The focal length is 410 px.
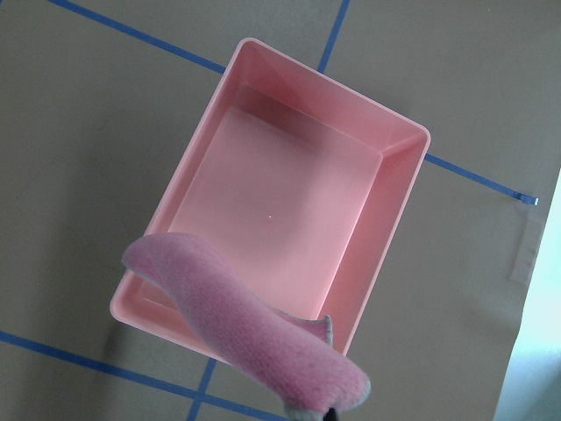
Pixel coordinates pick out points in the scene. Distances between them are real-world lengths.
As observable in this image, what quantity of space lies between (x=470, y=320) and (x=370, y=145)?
0.287 m

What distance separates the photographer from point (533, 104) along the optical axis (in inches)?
24.45

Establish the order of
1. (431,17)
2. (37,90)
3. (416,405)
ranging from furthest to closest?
(431,17) > (416,405) > (37,90)

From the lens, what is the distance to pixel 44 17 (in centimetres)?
49.9

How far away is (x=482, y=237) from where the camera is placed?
0.589 metres

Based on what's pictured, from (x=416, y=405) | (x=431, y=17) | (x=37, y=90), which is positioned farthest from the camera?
(x=431, y=17)

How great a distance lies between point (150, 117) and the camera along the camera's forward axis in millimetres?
515

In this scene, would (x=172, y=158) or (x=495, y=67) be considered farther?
(x=495, y=67)

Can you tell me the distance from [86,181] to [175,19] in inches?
9.42

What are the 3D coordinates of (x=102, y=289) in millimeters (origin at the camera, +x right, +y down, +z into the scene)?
(-215, 97, 489)

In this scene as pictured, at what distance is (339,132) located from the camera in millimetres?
559

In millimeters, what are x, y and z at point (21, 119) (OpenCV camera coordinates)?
(-313, -108, 487)

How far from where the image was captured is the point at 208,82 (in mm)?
532

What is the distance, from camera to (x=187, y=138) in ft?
1.710

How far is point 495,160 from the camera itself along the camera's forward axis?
0.602 m

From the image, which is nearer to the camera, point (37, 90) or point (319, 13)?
point (37, 90)

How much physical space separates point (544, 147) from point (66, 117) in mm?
679

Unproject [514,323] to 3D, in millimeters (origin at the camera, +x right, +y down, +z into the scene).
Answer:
(340, 166, 589)

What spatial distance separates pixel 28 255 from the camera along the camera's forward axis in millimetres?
477

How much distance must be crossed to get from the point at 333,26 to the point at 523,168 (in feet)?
1.160

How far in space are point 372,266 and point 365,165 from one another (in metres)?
0.162

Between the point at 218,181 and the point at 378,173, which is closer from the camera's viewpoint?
the point at 218,181

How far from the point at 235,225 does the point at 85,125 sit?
0.728ft
